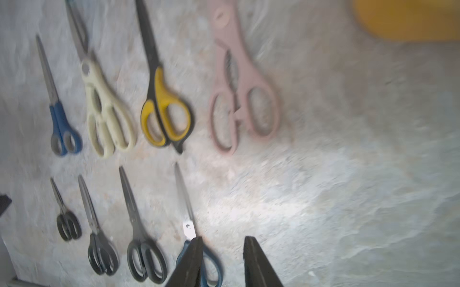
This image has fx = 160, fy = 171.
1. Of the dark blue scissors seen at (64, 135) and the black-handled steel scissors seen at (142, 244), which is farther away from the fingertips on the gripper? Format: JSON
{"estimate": "dark blue scissors"}
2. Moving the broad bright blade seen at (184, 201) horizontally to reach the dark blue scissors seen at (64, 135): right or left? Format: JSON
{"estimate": "left"}
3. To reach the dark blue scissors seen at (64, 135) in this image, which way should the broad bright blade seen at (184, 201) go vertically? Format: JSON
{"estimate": "up"}
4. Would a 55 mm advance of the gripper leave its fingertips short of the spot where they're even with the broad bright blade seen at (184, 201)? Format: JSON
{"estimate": true}
